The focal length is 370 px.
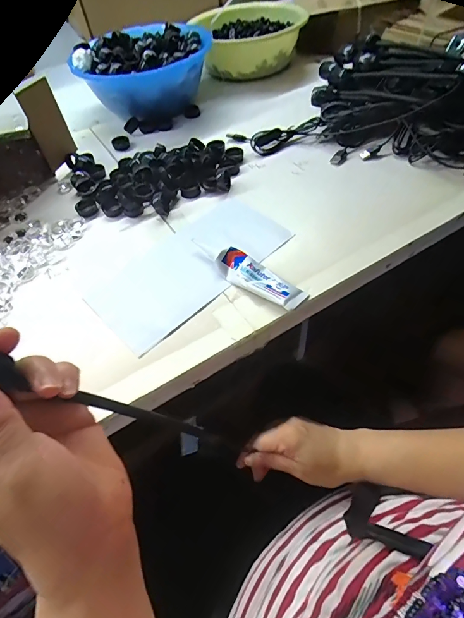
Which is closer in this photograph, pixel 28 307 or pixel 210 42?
pixel 28 307

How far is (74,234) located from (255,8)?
2.167ft

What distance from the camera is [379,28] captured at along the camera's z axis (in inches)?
25.79

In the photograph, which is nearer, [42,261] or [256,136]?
[42,261]

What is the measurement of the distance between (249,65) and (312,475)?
0.713 metres

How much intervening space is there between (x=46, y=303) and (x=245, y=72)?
583 mm

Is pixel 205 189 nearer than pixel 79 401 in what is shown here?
No

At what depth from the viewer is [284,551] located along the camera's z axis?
36.4 centimetres

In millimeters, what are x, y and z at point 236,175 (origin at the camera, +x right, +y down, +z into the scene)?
(7, -193, 542)

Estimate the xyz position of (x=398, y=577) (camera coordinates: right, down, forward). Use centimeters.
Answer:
(11.5, 18.6, 25.8)

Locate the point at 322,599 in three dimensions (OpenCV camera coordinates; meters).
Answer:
(0.065, 0.209, 0.268)

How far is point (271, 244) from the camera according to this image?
0.461 metres

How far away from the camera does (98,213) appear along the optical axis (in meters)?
0.516

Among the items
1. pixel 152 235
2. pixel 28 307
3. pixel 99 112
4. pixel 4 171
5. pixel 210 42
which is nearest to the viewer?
pixel 28 307

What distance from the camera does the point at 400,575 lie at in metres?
0.259

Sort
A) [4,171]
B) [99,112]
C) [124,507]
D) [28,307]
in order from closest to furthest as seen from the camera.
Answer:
[124,507] < [28,307] < [4,171] < [99,112]

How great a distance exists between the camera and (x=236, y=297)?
41.0cm

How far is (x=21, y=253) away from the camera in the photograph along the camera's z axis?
46.8cm

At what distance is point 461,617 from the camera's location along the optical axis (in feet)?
0.641

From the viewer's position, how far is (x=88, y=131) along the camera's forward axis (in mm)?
663

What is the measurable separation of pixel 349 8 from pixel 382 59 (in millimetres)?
192

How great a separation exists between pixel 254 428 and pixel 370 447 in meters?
0.396

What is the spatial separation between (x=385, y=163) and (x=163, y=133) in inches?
14.45
